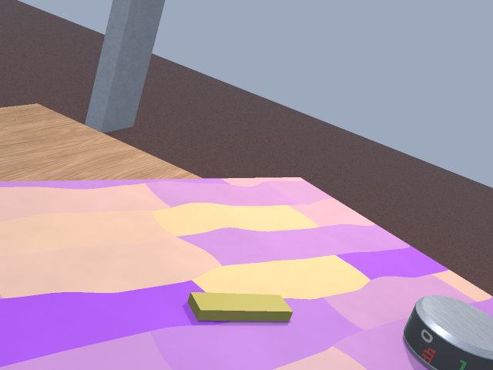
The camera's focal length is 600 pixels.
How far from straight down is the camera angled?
71 deg
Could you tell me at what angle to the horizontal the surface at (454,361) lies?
90 deg
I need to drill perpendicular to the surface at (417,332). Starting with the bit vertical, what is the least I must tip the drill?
90 deg
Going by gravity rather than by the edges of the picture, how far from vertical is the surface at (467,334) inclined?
90 deg
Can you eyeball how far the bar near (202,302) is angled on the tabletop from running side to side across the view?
24 deg
